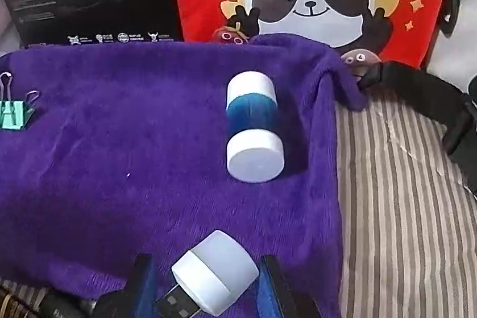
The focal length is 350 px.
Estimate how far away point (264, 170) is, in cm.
21.6
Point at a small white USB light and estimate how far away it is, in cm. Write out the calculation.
Pixel: (208, 286)
Edges: (178, 259), (227, 308)
Size in the image = sqrt((227 - 178)^2 + (308 - 259)^2) = 69 px
Physical size ≈ 2.2 cm
Depth = focal length * physical size / size in the image = 350 * 2.2 / 69 = 11.2 cm
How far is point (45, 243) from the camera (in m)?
0.216
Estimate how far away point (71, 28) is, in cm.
33.7
